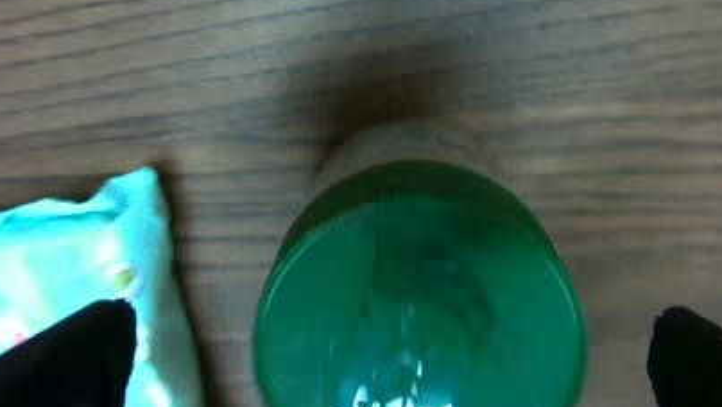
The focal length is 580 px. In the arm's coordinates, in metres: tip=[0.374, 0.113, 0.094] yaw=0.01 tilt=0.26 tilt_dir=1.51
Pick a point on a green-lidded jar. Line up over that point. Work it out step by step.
Green-lidded jar: pixel (423, 345)
Going straight down, the gripper lands at: (394, 304)
Offset right in the picture ~ 0.005 m
Offset up in the picture ~ -0.007 m
Picture right, in the arm's axes = (cos(yaw), sin(yaw)) = (cos(0.01), sin(0.01)) = (1.000, 0.010)
Picture up, in the arm's axes = (-sin(yaw), cos(yaw)) = (-0.010, 1.000)
Move = offset right * picture right + offset up * picture up = 0.005 * (1.000, 0.010) + (-0.007) * (-0.010, 1.000) = (0.005, -0.007) m
Goal = tip + move = (0.374, 0.113) + (0.005, -0.007) = (0.379, 0.106) m
Distance to move = sqrt(0.005**2 + (-0.007)**2) = 0.009 m
Lined up already (within 0.02 m)? 0.009 < 0.02, so yes
